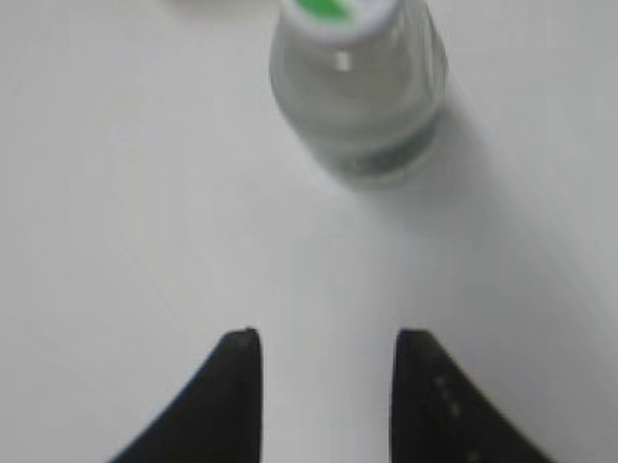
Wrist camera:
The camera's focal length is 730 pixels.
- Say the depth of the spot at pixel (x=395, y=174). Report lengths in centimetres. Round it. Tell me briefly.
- The estimated depth of the spot at pixel (x=395, y=174) from the camera is 32 cm.
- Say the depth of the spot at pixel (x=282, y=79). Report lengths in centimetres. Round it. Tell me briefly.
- The estimated depth of the spot at pixel (x=282, y=79) from the camera is 23 cm.
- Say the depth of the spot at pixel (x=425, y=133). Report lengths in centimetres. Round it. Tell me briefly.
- The estimated depth of the spot at pixel (x=425, y=133) from the camera is 27 cm.
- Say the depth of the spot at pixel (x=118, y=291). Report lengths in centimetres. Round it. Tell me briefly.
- The estimated depth of the spot at pixel (x=118, y=291) from the camera is 34 cm.
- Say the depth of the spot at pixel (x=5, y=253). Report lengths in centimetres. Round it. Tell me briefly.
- The estimated depth of the spot at pixel (x=5, y=253) from the camera is 35 cm.
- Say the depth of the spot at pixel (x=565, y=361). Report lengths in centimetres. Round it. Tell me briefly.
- The estimated depth of the spot at pixel (x=565, y=361) from the camera is 32 cm.
